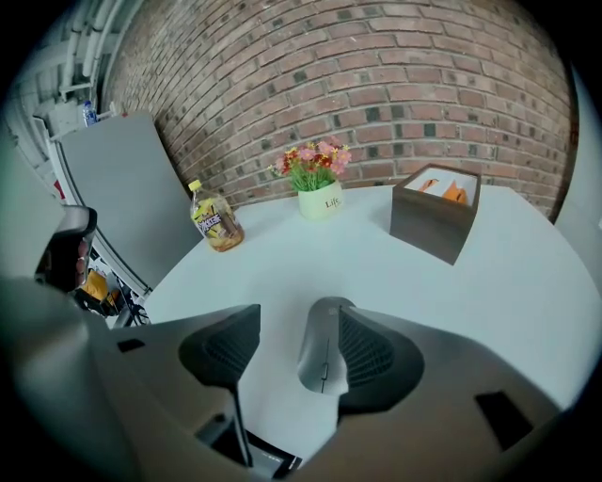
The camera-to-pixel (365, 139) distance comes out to 378 millimeters.
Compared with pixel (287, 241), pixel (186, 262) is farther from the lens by 83 millimeters.
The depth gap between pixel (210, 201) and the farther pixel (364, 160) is 109 millimeters.
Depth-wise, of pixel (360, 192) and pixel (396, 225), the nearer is pixel (396, 225).
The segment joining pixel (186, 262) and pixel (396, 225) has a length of 612 millimeters.
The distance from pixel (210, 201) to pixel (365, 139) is 492 millimeters.
